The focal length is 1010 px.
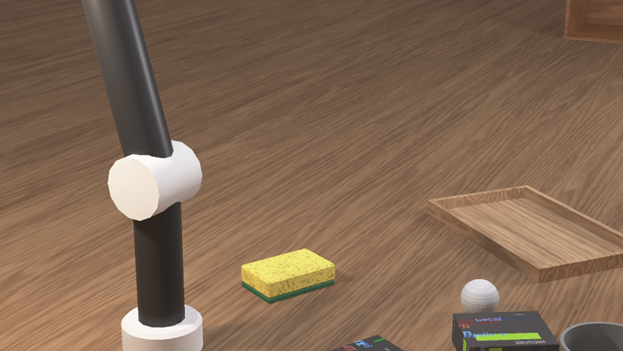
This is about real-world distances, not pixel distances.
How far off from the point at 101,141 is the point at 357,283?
691 millimetres

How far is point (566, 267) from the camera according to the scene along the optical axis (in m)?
1.156

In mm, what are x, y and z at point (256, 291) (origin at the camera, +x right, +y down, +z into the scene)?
(-60, 127, 1108)

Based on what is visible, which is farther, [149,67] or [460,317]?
[460,317]

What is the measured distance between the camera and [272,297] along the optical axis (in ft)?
3.574

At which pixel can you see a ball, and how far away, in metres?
(480, 297), 1.042 metres

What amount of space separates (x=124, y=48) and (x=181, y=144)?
0.108m

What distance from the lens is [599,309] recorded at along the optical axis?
1.083 m

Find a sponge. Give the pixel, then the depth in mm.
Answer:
(287, 275), 1099 mm

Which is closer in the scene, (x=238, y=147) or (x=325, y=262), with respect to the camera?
(x=325, y=262)

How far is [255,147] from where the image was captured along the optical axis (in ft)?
5.414

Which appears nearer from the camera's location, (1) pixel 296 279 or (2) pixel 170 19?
(1) pixel 296 279

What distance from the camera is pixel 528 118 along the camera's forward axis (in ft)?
6.027

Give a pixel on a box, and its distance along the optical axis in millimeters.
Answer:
[502,332], 964 millimeters

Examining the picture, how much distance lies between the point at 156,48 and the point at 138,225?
1555 mm

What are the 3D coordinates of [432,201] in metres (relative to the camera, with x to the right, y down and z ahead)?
(0.161, 0.035, 1.352)

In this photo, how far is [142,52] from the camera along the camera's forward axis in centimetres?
90.6

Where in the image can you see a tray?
(532,232)

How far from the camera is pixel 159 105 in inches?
36.20

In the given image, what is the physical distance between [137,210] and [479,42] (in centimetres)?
175.9

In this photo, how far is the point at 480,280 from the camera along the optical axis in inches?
41.57
